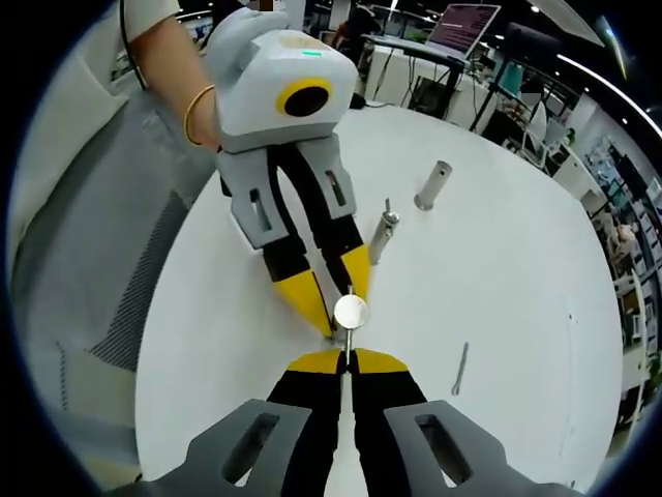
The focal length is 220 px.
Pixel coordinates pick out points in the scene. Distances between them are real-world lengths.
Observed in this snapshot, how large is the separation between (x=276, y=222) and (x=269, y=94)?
0.07 meters

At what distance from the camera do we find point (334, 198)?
0.13 metres

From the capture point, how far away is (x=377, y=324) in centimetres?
17.9

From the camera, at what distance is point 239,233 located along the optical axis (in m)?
0.20

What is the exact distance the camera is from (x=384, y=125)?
35.6cm

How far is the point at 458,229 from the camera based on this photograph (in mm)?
248

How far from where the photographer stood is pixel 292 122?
9.1 centimetres

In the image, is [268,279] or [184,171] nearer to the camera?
[268,279]

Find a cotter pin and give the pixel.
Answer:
(348, 340)

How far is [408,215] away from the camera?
0.24 meters

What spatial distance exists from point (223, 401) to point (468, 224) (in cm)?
33.1

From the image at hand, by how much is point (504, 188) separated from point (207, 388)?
52.2 centimetres

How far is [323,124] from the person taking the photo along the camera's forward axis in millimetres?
106

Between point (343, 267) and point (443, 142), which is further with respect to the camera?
point (443, 142)

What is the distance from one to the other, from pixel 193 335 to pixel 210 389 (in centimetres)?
4.9

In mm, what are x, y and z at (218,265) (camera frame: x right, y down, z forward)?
(-116, 11, 185)

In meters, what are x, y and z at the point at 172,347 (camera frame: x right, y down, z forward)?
(-0.150, 0.083, 0.139)
